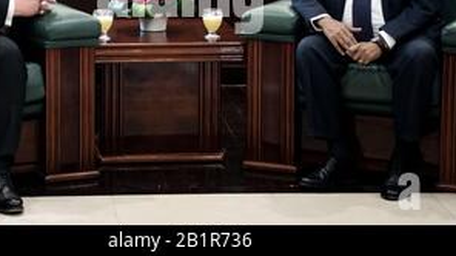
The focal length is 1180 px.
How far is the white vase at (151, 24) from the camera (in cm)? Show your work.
Endpoints: (138, 22), (167, 22)
True size ~ 11.9 cm
Size in the image = 167 - 138 = 29 px
Depth = focal length * true size / size in the image = 1180 * 11.9 / 29 = 484.2 cm
